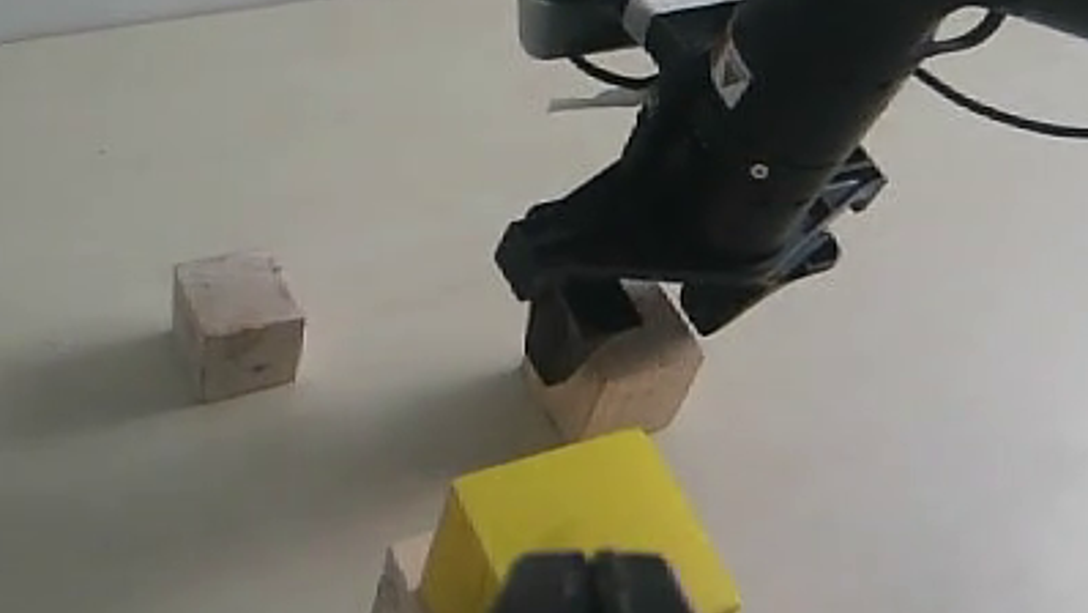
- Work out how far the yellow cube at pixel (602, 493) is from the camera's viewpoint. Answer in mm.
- 370 millimeters, roughly.
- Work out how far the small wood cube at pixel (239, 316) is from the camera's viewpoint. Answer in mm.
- 506 millimeters, roughly.
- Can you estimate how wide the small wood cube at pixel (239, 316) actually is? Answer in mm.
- It measures about 50 millimeters.
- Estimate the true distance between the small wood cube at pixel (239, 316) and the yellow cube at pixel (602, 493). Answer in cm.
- Estimated: 19.7 centimeters.
